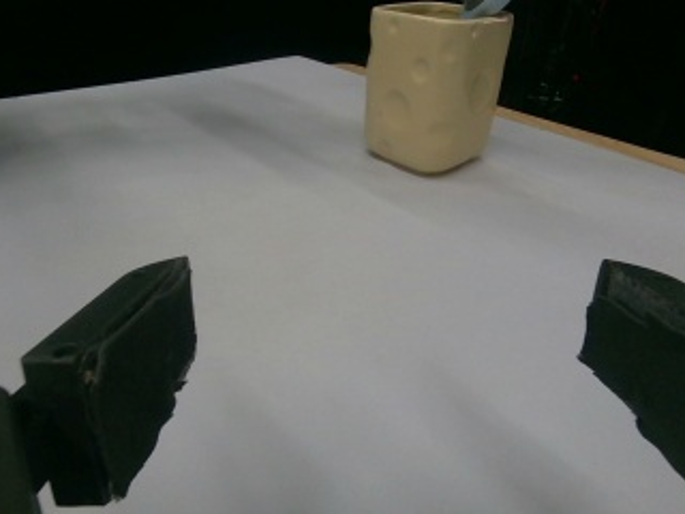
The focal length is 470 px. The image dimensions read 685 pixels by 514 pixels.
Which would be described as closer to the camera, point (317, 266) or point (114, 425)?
point (114, 425)

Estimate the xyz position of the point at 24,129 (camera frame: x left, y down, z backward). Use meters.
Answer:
(0.294, -0.118, -0.426)

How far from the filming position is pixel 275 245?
27.8 cm

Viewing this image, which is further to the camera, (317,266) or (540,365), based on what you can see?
(317,266)

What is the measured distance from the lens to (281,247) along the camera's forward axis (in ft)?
0.91

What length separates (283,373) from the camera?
0.20m

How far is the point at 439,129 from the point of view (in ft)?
1.11

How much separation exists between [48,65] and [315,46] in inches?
16.20

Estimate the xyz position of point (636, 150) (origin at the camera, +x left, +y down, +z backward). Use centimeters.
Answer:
(-30.1, -10.8, -47.4)

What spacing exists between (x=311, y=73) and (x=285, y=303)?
46.4 centimetres

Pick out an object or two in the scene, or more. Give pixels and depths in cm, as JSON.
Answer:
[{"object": "cream square cup", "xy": [437, 86], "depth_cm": 32.0}]

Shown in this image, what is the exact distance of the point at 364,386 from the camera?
193 millimetres

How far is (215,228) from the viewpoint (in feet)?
0.96

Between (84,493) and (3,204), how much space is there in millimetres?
323

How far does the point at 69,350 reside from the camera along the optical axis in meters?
0.06

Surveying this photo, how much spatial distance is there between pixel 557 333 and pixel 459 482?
0.319ft

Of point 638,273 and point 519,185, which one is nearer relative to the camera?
point 638,273

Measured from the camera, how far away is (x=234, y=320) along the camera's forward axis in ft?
0.73
